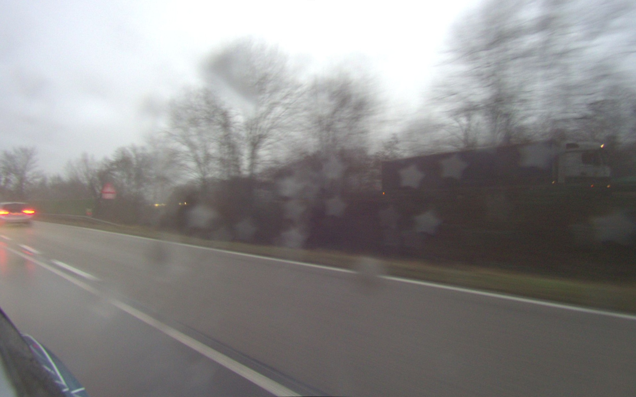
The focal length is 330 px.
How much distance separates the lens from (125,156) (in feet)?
182

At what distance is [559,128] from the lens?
9941 mm

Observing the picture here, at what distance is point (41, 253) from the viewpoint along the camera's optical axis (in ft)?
32.6

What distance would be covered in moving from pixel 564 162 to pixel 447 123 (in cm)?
409

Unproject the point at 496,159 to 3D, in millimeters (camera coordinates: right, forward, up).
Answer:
(5648, 10164, 1137)

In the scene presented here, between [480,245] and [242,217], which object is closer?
[480,245]

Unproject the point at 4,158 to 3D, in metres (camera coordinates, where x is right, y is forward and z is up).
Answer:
(-44.20, 47.29, 5.38)

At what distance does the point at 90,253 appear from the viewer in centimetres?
977

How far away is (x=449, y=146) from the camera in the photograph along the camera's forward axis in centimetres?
1261

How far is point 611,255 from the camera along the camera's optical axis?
25.5 ft

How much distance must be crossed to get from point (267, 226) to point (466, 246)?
8.16 metres

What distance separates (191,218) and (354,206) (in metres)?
11.3

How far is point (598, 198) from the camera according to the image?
804 cm

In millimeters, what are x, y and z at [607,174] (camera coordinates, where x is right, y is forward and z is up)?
(6940, 7793, 529)

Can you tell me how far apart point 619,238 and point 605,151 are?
2.05 metres

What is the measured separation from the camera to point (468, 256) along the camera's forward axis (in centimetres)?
962

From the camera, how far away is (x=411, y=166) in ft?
36.8

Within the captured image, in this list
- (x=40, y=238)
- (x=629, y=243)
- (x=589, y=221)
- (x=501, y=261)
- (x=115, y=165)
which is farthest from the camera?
(x=115, y=165)

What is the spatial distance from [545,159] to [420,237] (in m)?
4.10

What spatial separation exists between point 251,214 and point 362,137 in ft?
22.5

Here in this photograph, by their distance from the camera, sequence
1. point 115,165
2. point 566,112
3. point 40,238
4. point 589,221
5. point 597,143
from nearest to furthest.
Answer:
point 589,221, point 597,143, point 566,112, point 40,238, point 115,165

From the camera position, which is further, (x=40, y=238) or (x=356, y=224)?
(x=40, y=238)
